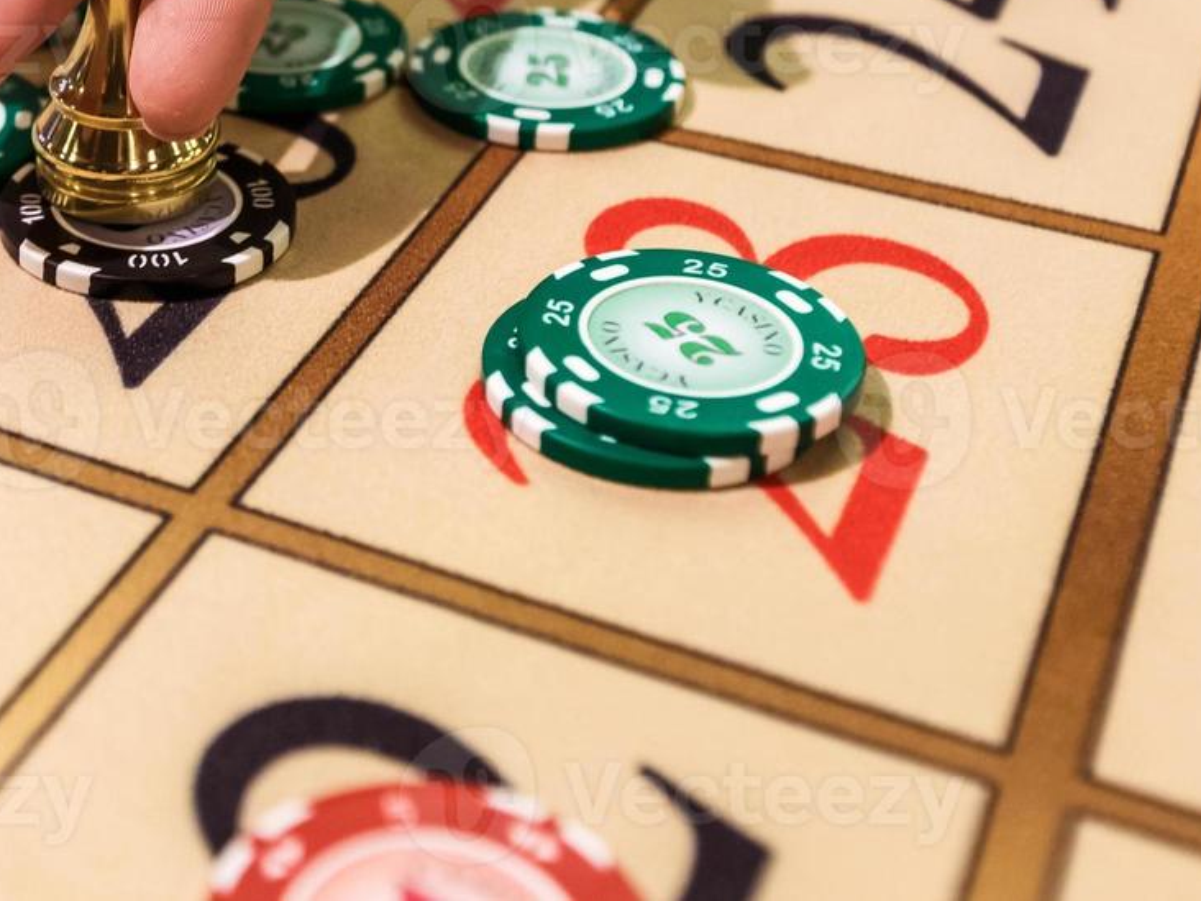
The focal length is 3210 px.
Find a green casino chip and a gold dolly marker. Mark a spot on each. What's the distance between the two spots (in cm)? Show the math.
Green casino chip: at (689, 355), depth ≈ 42.8 cm
Gold dolly marker: at (94, 69), depth ≈ 46.5 cm
Offset across the image ≈ 8.9 cm
Depth offset = 46.5 - 42.8 = 3.7 cm
Distance = √(offset across the image² + depth offset²) = √(8.9² + 3.7²) = 9.6 cm
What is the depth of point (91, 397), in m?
0.43
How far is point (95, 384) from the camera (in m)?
0.44
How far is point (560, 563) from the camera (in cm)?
40.4
